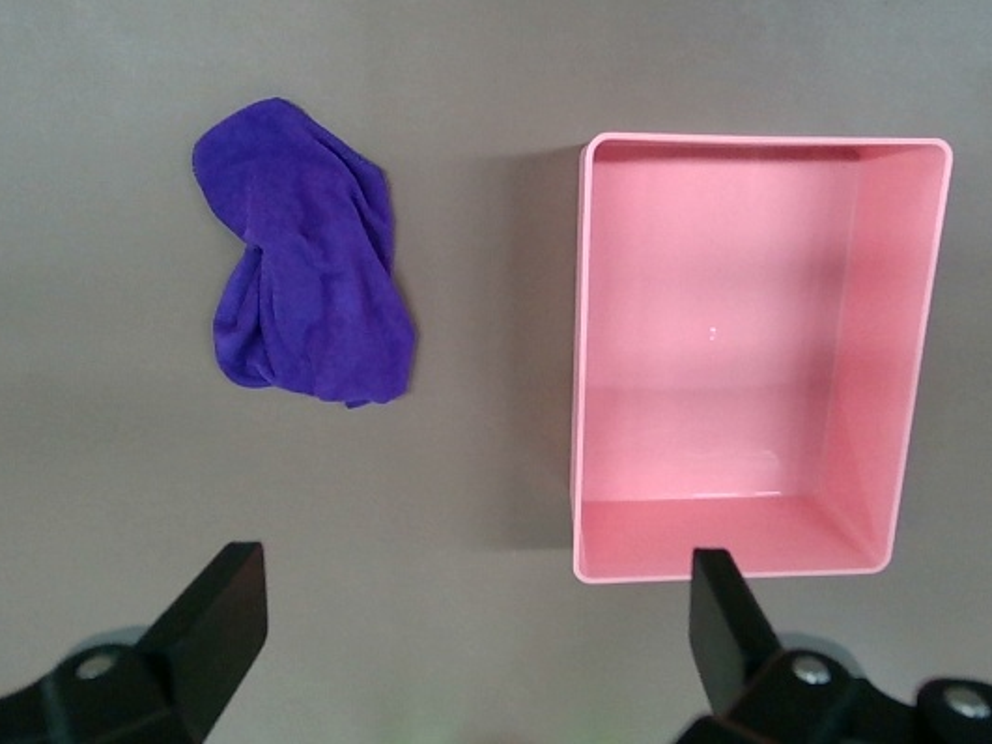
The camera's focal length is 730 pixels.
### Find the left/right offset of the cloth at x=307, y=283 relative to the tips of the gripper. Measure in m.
0.152 to the left

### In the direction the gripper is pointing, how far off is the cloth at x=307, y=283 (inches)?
14.8

